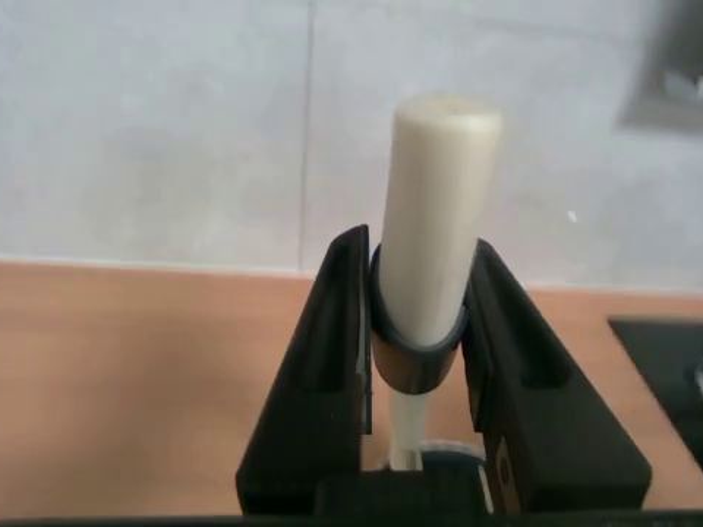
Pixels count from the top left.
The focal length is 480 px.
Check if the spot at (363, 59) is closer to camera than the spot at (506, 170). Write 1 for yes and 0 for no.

1

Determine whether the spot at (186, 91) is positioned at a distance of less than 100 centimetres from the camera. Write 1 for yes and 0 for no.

1

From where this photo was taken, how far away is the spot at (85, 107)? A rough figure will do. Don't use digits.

sixty-three centimetres

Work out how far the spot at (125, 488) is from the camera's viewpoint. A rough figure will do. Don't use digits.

forty-nine centimetres

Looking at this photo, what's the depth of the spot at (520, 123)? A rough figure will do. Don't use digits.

sixty-seven centimetres

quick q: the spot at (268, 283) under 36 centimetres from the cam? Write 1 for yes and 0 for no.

0

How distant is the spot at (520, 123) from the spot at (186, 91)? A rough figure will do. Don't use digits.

forty-six centimetres

